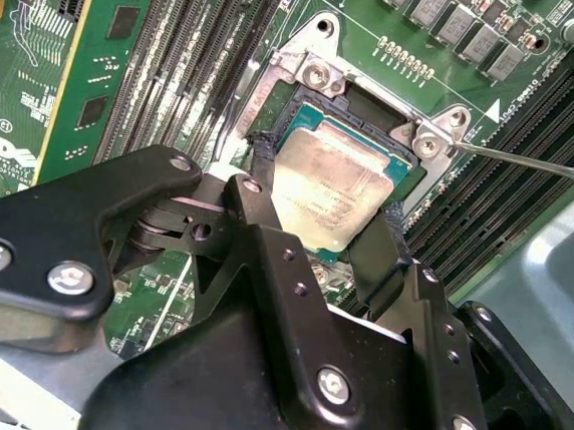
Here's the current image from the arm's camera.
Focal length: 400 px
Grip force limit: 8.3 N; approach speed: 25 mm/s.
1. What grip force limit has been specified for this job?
8.3 N
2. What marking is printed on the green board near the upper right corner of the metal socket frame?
A solid white triangle is printed there.
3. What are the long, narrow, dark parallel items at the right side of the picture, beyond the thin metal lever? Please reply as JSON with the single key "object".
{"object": "memory slots"}
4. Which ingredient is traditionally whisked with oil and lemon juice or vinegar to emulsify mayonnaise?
Egg yolk
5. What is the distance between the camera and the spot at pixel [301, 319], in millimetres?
71
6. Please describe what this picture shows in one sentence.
A black robotic gripper is positioned around a processor at its socket on a green circuit board, with rows of slots on either side.
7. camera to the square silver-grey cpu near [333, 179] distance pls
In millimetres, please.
140
